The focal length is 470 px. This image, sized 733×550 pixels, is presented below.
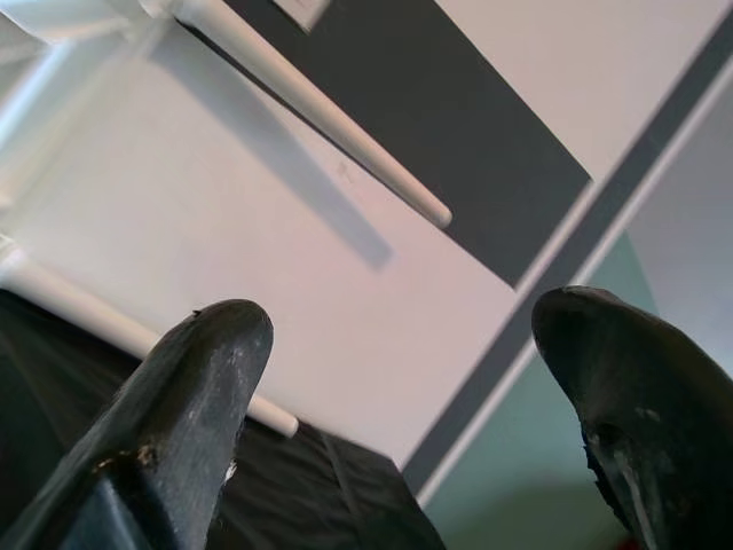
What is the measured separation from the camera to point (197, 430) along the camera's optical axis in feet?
0.22

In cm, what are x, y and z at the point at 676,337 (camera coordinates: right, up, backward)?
(4.7, -1.1, -7.0)

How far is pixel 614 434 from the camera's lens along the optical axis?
0.244 feet

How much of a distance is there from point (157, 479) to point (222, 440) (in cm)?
1.8

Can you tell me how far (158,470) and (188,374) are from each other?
0.53 inches

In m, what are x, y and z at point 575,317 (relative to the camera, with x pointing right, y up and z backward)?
(0.039, -0.009, -0.087)

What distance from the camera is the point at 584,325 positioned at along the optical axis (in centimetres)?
8.5

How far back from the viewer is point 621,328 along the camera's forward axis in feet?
0.25

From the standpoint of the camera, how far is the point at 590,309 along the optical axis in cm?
8.3

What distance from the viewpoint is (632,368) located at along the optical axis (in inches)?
2.82

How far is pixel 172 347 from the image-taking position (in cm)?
7.2

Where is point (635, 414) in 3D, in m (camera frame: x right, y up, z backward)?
(0.041, -0.022, -0.070)

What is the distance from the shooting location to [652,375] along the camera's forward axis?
2.67 inches

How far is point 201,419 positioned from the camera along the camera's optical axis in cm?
6.7

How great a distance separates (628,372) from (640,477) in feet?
0.05
